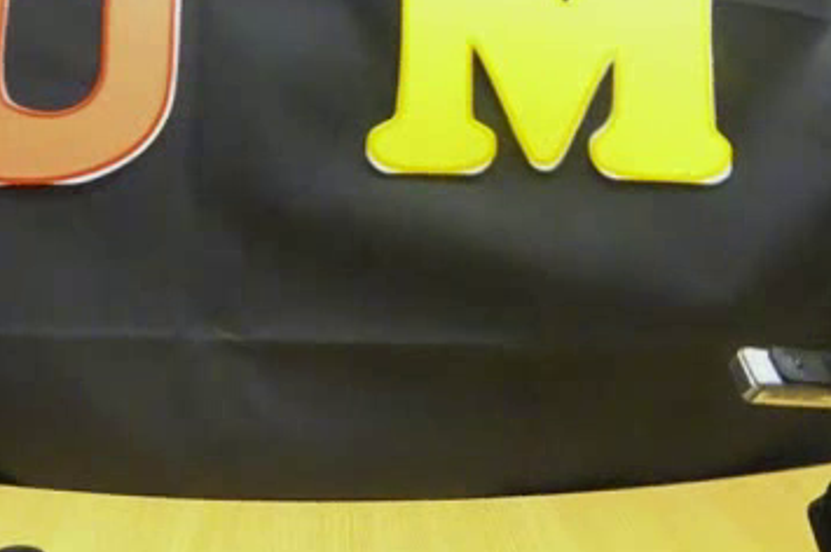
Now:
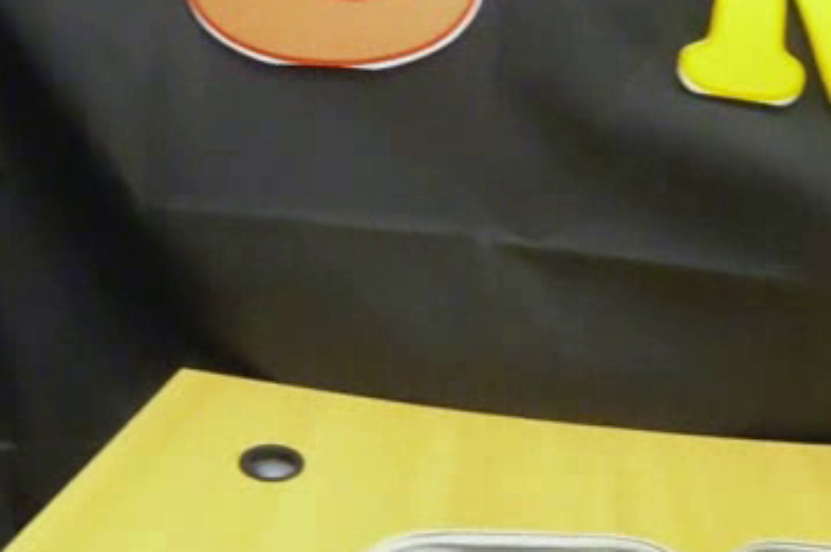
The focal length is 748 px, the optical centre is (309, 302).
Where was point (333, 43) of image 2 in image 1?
[37, 160]
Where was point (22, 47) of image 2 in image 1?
out of view
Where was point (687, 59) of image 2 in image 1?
[374, 140]
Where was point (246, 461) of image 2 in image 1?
out of view
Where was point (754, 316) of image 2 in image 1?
[478, 380]
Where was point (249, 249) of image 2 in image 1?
out of view
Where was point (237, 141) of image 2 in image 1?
out of view
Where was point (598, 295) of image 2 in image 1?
[313, 377]
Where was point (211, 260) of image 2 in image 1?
out of view
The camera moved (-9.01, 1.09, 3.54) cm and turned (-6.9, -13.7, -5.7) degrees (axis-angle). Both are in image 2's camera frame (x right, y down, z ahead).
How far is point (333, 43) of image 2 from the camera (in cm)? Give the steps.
Same point in image 1: (37, 160)
Lens distortion: too large to triangulate
Estimated depth ≈ 58.9 cm
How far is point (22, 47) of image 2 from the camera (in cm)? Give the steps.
Same point in image 1: out of view, so can't triangulate
Estimated depth ≈ 61.9 cm
